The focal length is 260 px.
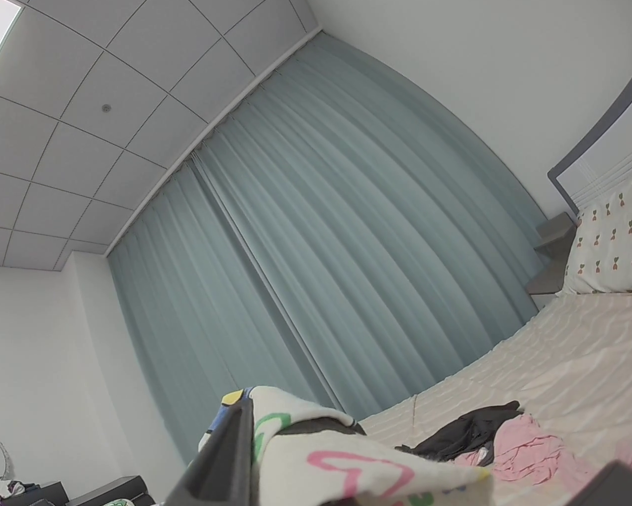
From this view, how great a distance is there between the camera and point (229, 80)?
6.077 ft

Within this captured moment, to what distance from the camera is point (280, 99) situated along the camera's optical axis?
6.367 feet

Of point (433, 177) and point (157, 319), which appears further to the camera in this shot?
point (157, 319)

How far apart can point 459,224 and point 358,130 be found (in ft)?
2.89

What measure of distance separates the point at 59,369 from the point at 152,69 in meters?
2.74

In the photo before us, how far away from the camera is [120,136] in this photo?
1.56 meters

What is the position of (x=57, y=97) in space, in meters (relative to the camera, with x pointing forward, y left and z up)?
(0.986, 1.604, 1.091)

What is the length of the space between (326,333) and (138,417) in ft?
6.08

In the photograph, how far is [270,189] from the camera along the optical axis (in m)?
1.85

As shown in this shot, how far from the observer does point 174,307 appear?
1.97m

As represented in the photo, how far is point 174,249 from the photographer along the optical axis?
80.95 inches

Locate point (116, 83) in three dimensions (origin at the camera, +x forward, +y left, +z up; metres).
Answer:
(1.243, 1.290, 1.223)

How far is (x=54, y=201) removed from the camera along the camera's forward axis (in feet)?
4.84

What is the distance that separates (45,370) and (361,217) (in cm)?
296.3

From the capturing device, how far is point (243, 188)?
1923mm

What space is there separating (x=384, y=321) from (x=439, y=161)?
1019mm

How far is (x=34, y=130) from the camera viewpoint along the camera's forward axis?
995mm

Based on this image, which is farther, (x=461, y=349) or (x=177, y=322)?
(x=177, y=322)

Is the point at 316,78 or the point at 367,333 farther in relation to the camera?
the point at 316,78

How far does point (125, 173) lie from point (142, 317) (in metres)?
1.40

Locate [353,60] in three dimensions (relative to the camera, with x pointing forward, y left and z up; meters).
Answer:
(1.798, -0.362, 1.493)
